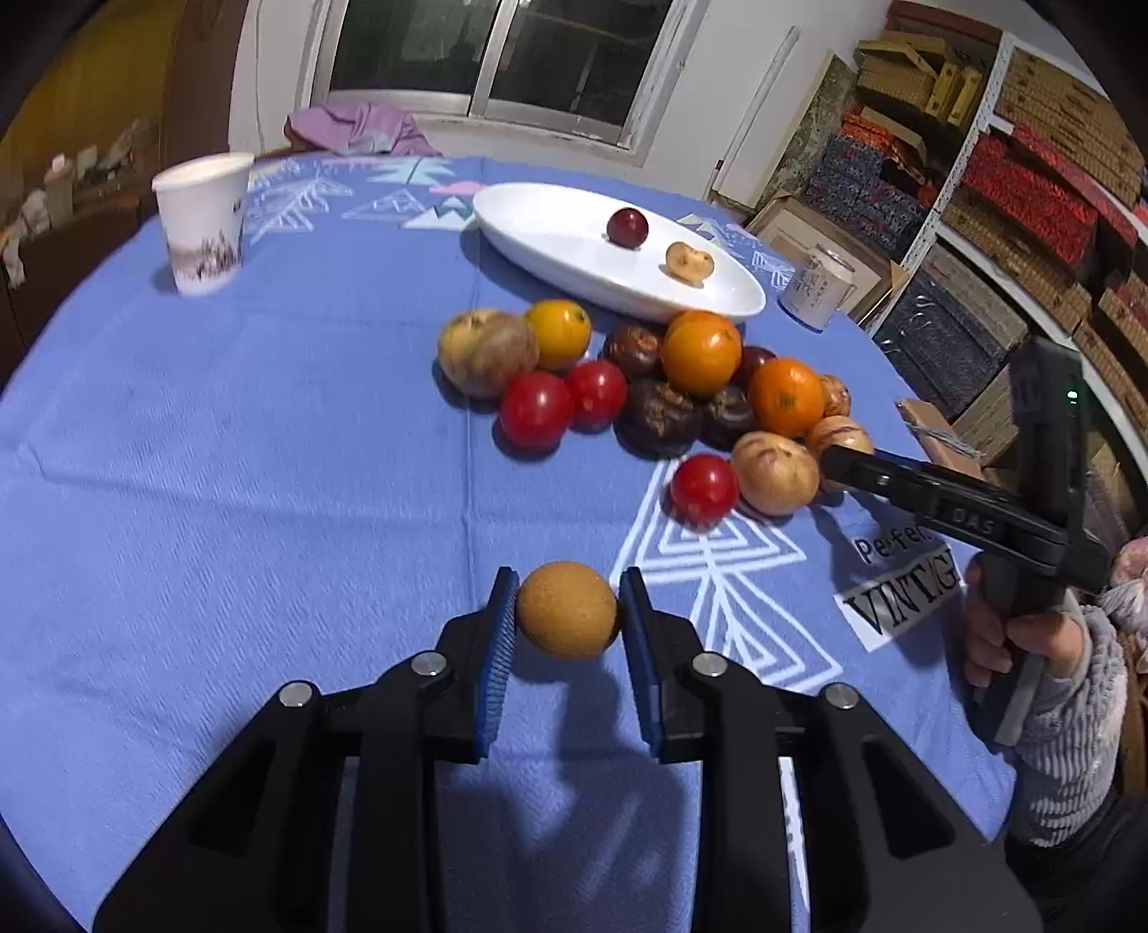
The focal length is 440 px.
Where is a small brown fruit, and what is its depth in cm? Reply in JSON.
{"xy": [567, 610], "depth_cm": 10.3}
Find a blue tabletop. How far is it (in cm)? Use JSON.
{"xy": [215, 502], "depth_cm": 12.7}
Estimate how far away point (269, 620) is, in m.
0.11
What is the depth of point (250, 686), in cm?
9.5
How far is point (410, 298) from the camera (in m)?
0.24
